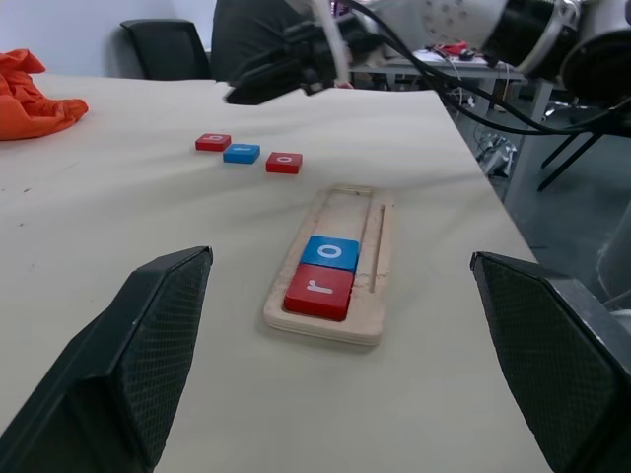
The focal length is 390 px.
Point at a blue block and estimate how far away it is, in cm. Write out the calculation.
Pixel: (336, 253)
Opposite edges: (306, 248), (357, 257)
Size in the image = sqrt((357 - 306)^2 + (257 - 248)^2) = 52 px
True size ≈ 2.9 cm
Distance = focal length * true size / size in the image = 390 * 2.9 / 52 = 21.8 cm
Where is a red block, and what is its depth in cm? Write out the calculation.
Pixel: (318, 293)
Opposite edges: (290, 285), (349, 297)
Size in the image = sqrt((349 - 290)^2 + (297 - 285)^2) = 60 px
True size ≈ 2.9 cm
Distance = focal length * true size / size in the image = 390 * 2.9 / 60 = 18.9 cm
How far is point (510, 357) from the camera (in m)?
0.08
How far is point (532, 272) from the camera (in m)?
0.08
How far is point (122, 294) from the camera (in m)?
0.07
